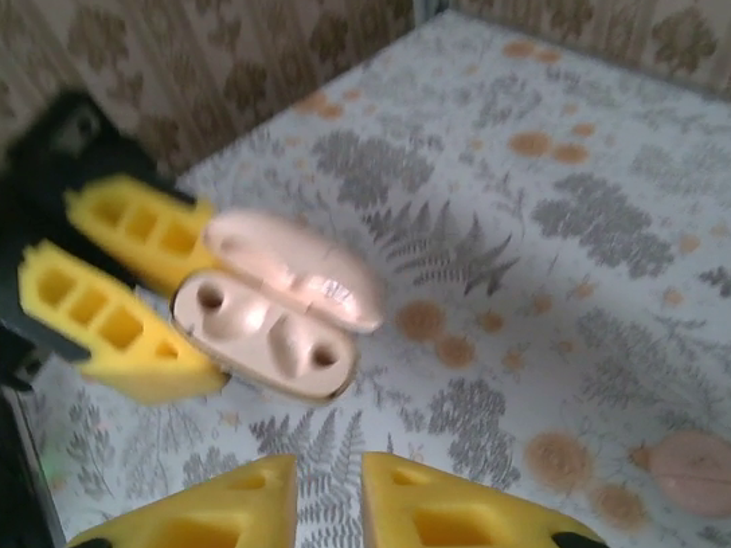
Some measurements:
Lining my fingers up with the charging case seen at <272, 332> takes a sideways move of 14 mm to the left.
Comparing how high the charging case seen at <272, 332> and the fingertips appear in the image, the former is higher.
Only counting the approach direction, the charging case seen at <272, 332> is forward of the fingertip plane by 53 mm.
